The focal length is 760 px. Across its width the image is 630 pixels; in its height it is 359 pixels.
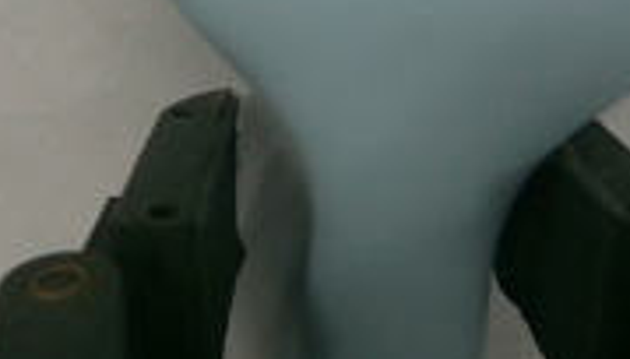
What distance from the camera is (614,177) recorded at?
0.075m

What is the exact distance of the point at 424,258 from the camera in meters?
0.082

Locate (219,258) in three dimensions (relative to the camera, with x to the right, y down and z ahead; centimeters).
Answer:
(-1.0, 0.8, 7.9)

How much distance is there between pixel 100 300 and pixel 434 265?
35 millimetres

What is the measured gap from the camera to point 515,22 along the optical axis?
0.068m

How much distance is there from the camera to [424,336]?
85mm

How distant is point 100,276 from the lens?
0.221 ft

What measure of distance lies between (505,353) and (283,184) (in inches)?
1.59

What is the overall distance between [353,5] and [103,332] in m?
0.036

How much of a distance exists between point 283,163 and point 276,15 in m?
0.031

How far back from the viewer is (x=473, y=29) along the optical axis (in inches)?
2.71

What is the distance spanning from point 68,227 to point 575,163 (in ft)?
0.233

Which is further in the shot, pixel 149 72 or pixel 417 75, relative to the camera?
pixel 149 72

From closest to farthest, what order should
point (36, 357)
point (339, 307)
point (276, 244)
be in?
point (36, 357) → point (339, 307) → point (276, 244)

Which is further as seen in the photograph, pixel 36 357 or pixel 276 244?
pixel 276 244

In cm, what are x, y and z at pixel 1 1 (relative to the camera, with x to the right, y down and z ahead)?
(-4.6, -2.6, 10.8)

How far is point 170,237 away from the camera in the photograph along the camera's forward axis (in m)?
0.068

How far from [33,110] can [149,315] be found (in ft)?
0.169

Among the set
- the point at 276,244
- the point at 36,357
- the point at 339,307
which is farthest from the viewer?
the point at 276,244

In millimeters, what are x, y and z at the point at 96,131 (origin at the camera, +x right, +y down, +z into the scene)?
(-32, -7, 110)

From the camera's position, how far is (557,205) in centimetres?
7.8

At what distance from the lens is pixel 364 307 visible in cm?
8.4
